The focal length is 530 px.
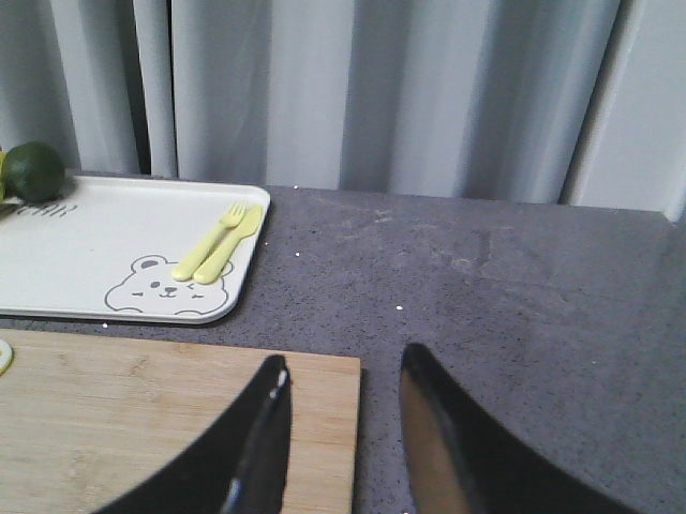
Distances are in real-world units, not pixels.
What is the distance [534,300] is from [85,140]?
24.34 inches

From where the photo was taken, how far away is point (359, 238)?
62.0 cm

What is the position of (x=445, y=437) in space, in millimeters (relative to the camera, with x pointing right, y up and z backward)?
(15, -28, -77)

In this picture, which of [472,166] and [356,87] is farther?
[472,166]

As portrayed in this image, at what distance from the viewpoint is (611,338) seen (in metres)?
0.488

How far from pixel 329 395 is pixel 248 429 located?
325mm

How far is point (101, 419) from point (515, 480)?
370mm

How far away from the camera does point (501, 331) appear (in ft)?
1.608

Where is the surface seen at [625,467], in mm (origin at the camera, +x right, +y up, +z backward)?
(201, -157, -374)

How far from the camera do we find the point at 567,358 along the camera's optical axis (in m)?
0.463

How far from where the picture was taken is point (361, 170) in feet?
2.400

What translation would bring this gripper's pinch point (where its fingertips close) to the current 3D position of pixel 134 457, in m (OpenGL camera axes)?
(-0.137, -0.107, -0.231)

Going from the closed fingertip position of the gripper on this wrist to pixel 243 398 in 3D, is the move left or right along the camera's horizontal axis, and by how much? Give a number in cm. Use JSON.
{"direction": "left", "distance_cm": 2.0}

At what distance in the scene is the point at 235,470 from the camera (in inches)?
2.78

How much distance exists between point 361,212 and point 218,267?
0.212 m

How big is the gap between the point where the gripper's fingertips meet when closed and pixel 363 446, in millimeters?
286

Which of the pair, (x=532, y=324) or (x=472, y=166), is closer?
(x=532, y=324)

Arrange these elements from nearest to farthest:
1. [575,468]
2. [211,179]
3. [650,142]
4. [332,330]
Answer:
[575,468] < [332,330] < [650,142] < [211,179]

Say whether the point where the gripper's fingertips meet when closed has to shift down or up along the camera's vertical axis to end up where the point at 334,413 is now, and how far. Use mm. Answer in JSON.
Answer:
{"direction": "down", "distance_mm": 90}

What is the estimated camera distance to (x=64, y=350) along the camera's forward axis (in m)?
0.423

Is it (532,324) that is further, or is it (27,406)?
(532,324)

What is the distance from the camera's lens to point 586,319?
0.510 metres

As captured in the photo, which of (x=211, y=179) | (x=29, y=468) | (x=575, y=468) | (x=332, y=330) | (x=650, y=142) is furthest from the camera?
(x=211, y=179)

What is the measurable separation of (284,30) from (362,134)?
161mm

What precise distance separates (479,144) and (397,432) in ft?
1.420

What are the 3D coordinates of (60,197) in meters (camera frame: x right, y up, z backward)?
(-0.345, 0.058, -0.658)

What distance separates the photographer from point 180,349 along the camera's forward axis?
42.9 cm
